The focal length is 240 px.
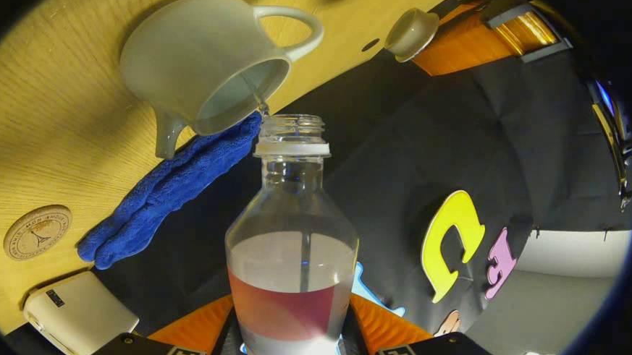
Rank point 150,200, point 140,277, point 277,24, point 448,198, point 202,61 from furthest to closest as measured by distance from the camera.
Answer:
point 448,198
point 140,277
point 150,200
point 277,24
point 202,61

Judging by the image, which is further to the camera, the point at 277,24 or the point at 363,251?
the point at 363,251

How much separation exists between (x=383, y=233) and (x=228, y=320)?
0.425 meters

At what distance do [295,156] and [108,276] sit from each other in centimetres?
52.4

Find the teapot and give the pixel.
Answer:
[201,65]

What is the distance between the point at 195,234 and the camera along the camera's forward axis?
361mm

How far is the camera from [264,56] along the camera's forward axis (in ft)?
0.259

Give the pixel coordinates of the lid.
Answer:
(410,34)

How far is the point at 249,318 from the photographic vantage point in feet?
0.260

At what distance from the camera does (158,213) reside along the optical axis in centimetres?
25.5

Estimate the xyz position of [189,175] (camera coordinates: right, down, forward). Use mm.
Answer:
(-157, -5, 255)

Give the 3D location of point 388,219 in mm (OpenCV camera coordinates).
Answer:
(158, 100, 471)

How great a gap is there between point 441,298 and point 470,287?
17.0 centimetres

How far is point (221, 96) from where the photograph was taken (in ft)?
0.363

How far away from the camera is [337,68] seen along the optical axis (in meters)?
0.460

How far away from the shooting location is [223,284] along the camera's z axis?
0.357 metres

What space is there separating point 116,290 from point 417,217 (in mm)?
711

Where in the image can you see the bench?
(64, 108)

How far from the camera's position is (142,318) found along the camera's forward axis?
288mm

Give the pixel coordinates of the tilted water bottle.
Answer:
(292, 267)

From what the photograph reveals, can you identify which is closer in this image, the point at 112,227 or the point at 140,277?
the point at 112,227
